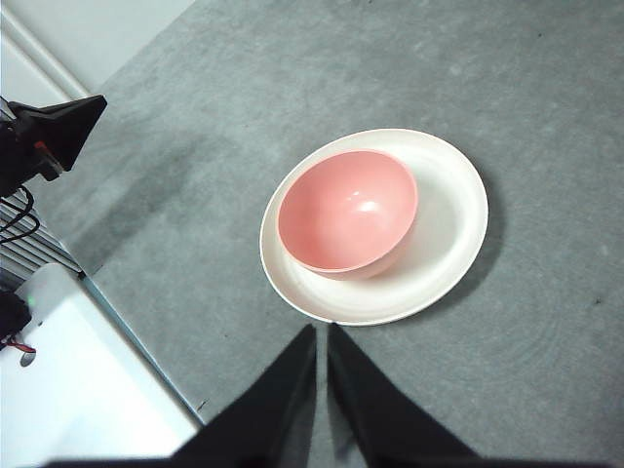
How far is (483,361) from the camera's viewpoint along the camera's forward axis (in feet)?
1.031

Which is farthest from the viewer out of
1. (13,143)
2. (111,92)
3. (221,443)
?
(111,92)

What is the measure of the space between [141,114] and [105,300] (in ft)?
0.949

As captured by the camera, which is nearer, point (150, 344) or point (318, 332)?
point (318, 332)

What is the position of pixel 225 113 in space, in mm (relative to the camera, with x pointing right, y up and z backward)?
(-122, 155, -571)

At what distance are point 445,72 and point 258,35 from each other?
11.83 inches

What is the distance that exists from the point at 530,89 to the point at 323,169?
0.219m

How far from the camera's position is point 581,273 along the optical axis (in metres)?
0.322

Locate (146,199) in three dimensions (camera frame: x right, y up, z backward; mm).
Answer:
(-210, 40, -534)

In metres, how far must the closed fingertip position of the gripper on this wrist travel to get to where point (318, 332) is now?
0.253

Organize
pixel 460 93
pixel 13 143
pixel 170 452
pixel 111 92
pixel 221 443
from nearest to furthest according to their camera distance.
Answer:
pixel 221 443
pixel 170 452
pixel 13 143
pixel 460 93
pixel 111 92

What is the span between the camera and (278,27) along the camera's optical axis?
0.637 metres

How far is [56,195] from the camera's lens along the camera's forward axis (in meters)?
0.602

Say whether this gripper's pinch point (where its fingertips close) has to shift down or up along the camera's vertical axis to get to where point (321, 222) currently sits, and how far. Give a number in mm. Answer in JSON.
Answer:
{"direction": "up", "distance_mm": 39}

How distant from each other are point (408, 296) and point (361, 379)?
10.67 inches

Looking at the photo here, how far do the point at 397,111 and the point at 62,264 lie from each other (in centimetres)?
42.9

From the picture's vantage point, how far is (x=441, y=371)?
1.048ft

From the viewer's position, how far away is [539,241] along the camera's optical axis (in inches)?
13.57

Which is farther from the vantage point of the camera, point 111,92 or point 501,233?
point 111,92

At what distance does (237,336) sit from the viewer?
0.395m

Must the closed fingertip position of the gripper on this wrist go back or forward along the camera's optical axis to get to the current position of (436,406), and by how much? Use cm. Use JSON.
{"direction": "forward", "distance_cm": 18.6}

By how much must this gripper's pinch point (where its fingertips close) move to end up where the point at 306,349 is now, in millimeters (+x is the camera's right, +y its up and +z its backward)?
(-4, 2, 19)

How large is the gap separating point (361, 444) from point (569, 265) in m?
0.311

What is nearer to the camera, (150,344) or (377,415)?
(377,415)

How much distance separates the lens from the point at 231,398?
36.6 cm

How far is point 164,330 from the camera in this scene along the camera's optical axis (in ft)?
1.393

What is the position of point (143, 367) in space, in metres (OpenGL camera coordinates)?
(-0.162, -0.124, -0.407)
